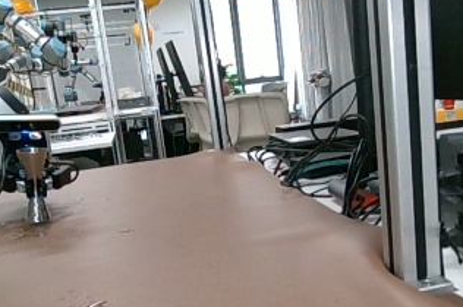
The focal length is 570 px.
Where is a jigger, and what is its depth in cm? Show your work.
Pixel: (32, 158)
Edges: (32, 148), (35, 222)
Span in the image = sqrt((35 - 32)**2 + (222 - 148)**2) = 74 px
Real span ~ 12.4 cm
Depth = focal length * real span / span in the image = 570 * 12.4 / 74 = 95.5 cm
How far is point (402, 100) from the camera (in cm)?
46.5
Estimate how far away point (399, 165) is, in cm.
47.9
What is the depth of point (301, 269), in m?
0.598
